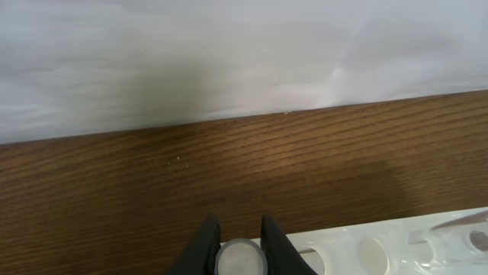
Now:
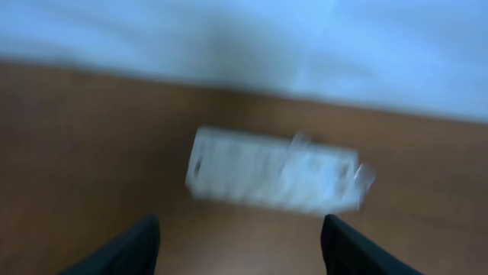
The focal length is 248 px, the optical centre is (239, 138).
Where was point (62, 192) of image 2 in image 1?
out of view
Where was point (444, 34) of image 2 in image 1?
out of view
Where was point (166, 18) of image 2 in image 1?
[88, 35]
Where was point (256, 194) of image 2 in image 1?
out of view
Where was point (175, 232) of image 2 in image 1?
out of view
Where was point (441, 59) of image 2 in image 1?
out of view
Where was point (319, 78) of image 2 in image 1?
[353, 81]
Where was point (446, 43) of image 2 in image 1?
out of view
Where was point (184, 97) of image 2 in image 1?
[156, 161]
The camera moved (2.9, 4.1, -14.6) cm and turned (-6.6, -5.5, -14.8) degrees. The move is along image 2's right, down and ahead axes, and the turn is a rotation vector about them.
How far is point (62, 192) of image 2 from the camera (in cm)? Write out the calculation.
In image 1: out of view, so can't triangulate
Depth ≈ 32.1 cm
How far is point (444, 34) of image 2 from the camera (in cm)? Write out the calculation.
In image 1: out of view, so can't triangulate
Depth ≈ 27.9 cm
